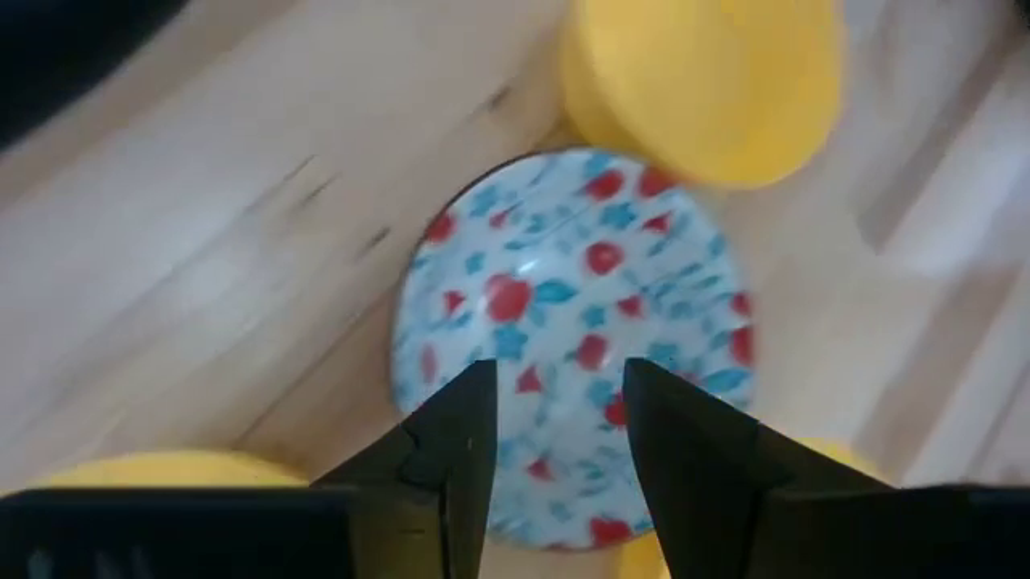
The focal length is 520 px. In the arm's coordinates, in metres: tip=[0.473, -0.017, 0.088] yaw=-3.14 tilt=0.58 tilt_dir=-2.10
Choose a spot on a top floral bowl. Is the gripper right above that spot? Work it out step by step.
Top floral bowl: pixel (573, 279)
Spot straight below the gripper: (468, 378)
Offset right in the image ≈ 0.035 m
Offset up in the image ≈ 0.037 m
Image right, in the arm's axes = (cos(yaw), sin(yaw)) = (cos(-3.14), sin(-3.14)) = (-1.000, -0.002)
Image up, in the arm's axes = (-sin(yaw), cos(yaw)) = (0.002, -1.000)
Move = offset right × image right + offset up × image up = 0.035 × (-1.000, -0.002) + 0.037 × (0.002, -1.000) = (-0.035, -0.037) m
New position = tip + move = (0.473, -0.017) + (-0.035, -0.037) = (0.438, -0.054) m
Length of the move = √((-0.035)² + (-0.037)²) = 0.051 m
Lined up (within 0.02 m)? 0.051 ≥ 0.02, so no
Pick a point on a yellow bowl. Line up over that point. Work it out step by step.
Yellow bowl: pixel (702, 78)
Spot straight below the gripper: (468, 378)
Offset right in the image ≈ 0.090 m
Offset up in the image ≈ 0.123 m
Image right, in the arm's axes = (cos(yaw), sin(yaw)) = (cos(-3.14), sin(-3.14)) = (-1.000, -0.002)
Image up, in the arm's axes = (-sin(yaw), cos(yaw)) = (0.002, -1.000)
Move = offset right × image right + offset up × image up = 0.090 × (-1.000, -0.002) + 0.123 × (0.002, -1.000) = (-0.090, -0.123) m
New position = tip + move = (0.473, -0.017) + (-0.090, -0.123) = (0.383, -0.140) m
Length of the move = √((-0.090)² + (-0.123)²) = 0.152 m
Lined up already (within 0.02 m)? 0.152 ≥ 0.02, so no
